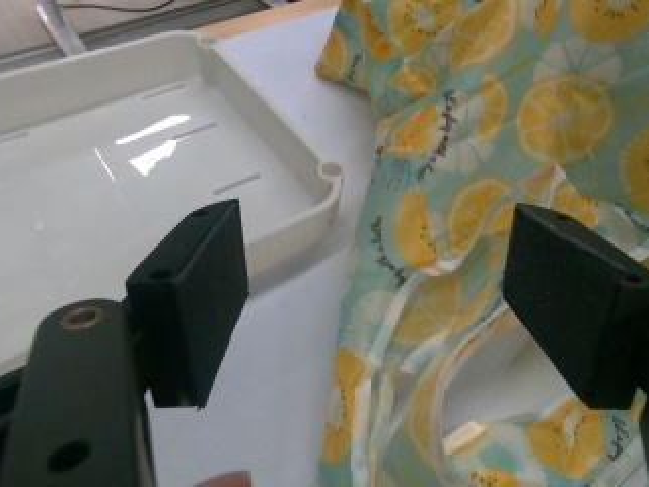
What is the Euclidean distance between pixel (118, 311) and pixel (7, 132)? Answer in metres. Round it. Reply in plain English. In the real scene, pixel (118, 311) and pixel (7, 132) are separated by 0.32 m, point to point.
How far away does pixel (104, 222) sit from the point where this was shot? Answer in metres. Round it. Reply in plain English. Along the camera's viewing axis, pixel (104, 222) is 0.28 m out.
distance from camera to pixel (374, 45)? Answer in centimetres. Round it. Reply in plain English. Along the camera's viewing axis, pixel (374, 45) is 29 cm out.
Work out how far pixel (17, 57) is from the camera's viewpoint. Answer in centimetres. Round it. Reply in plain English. The distance between the lens and pixel (17, 57) is 141 cm.
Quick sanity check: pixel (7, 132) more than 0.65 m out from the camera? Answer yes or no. no
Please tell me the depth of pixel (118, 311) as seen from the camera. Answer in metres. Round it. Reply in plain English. The z-distance from the camera to pixel (118, 311) is 0.07 m.
